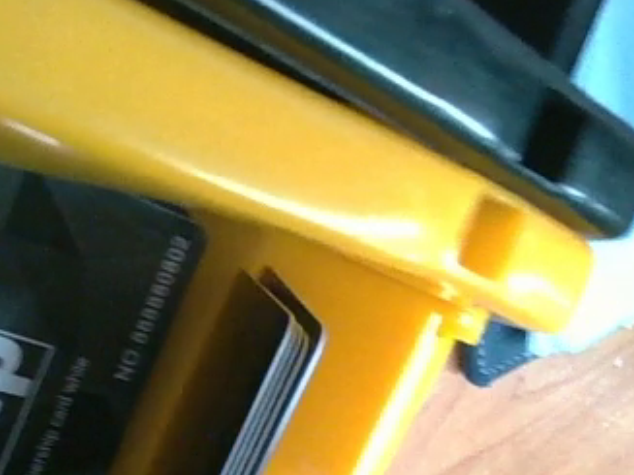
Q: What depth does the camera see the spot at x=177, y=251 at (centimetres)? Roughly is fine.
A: 13 cm
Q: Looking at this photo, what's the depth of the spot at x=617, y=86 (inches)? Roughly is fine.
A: 7 in
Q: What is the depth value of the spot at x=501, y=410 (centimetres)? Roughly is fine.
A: 21 cm
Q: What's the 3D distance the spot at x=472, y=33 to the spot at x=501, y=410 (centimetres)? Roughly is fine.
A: 17 cm
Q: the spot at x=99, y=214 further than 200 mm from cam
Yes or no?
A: no
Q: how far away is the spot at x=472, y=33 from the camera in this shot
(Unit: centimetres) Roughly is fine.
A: 6 cm
